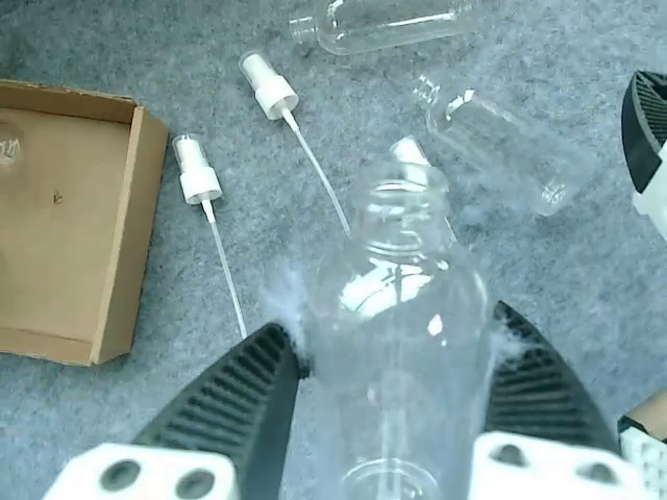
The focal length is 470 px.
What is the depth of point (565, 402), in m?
0.091
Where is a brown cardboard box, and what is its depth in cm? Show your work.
Pixel: (123, 240)
Edges: (51, 360), (86, 90)
Span in pixels = √((86 - 51)² + (360 - 90)²) = 272 px
True span ≈ 15.7 cm
Distance from the camera = focal length × true span / span in pixels = 470 × 15.7 / 272 = 27.1 cm
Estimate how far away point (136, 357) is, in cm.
30.6
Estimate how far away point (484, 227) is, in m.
0.296
